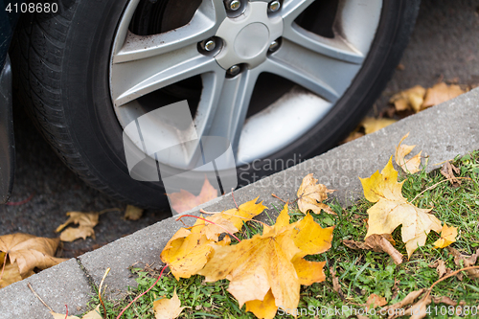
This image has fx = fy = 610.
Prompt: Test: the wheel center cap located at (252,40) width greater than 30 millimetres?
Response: yes

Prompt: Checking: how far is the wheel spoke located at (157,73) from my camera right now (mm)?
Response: 896 millimetres

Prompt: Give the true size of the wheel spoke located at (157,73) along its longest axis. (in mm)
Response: 152 millimetres

